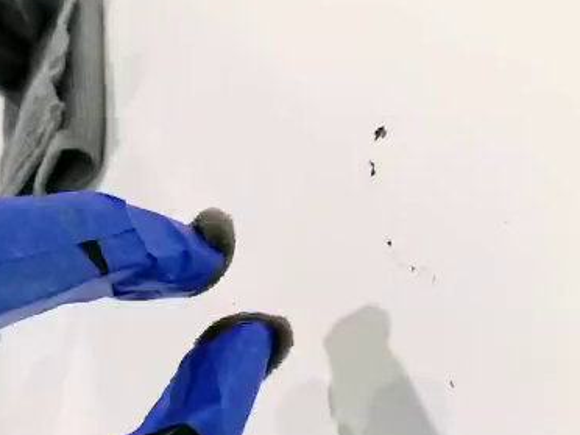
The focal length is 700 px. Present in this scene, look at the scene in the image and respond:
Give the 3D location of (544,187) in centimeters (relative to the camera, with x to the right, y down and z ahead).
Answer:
(4.8, -0.6, 13.2)

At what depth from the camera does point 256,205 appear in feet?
0.670

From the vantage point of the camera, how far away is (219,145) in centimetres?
23.1

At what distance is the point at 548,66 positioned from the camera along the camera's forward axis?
0.140 meters

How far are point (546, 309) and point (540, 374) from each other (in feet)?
0.039

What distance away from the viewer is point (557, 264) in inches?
4.95

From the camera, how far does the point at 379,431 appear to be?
14.6 centimetres

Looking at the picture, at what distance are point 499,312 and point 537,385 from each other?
0.052 feet

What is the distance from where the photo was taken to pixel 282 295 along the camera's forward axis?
18.4 centimetres

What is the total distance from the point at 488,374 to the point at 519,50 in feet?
0.219

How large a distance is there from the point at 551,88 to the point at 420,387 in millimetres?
65

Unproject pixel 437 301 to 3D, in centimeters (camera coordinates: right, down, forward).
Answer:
(3.0, 1.7, 14.4)

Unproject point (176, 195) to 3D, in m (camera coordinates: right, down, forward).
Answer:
(-0.039, -0.007, 0.245)

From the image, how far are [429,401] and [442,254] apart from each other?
0.030 meters

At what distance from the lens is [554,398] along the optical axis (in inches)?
4.67

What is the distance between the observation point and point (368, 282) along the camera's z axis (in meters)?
0.161

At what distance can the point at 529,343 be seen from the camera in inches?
4.93
